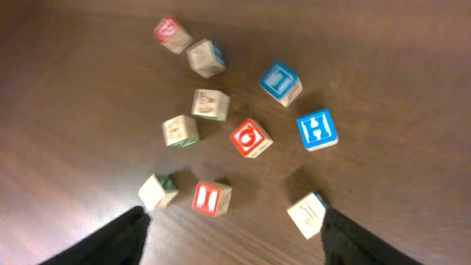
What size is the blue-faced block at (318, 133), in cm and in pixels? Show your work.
True size ≈ 3.3 cm
Edges: (311, 113), (323, 147)
Size in pixels = √((323 - 311)² + (147 - 113)²) = 36 px
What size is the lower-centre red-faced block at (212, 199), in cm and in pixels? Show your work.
True size ≈ 3.9 cm
Edges: (195, 195), (229, 203)
Size in pixels = √((229 - 195)² + (203 - 195)²) = 35 px
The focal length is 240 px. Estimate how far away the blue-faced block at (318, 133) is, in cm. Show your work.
Distance = focal length × true size / size in pixels = 240 × 3.3 / 36 = 22.0 cm
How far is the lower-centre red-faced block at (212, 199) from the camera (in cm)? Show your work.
Distance = focal length × true size / size in pixels = 240 × 3.9 / 35 = 26.7 cm
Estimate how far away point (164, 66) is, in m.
0.347
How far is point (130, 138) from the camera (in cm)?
35.6
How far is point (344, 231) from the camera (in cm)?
7.6
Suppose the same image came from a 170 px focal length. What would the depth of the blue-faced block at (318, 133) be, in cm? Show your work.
Distance = focal length × true size / size in pixels = 170 × 3.3 / 36 = 15.6 cm
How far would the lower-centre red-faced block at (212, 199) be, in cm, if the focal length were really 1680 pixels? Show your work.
Distance = focal length × true size / size in pixels = 1680 × 3.9 / 35 = 187.2 cm
